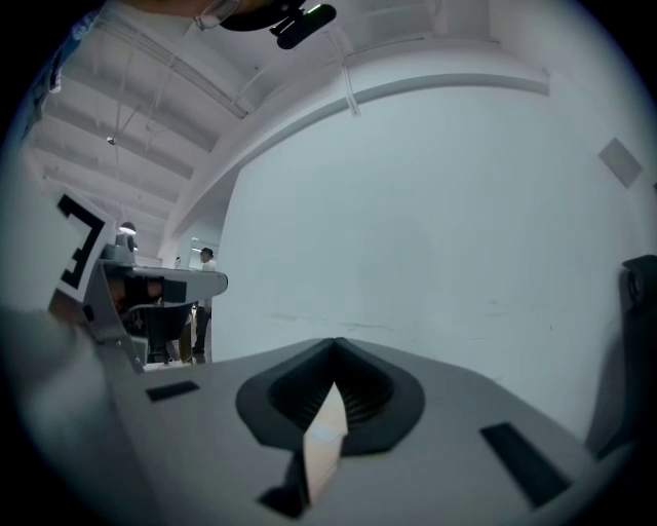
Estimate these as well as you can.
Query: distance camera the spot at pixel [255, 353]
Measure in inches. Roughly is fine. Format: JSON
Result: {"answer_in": 24}
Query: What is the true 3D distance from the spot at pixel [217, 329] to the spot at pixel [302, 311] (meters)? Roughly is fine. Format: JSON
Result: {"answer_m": 0.72}
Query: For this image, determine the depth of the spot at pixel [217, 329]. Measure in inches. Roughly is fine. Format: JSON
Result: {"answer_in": 32}
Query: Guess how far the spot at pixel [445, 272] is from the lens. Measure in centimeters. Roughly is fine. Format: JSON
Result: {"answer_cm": 36}
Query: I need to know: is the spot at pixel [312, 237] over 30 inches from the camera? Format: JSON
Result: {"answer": false}
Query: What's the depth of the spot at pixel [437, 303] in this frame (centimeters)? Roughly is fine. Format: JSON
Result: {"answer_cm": 35}
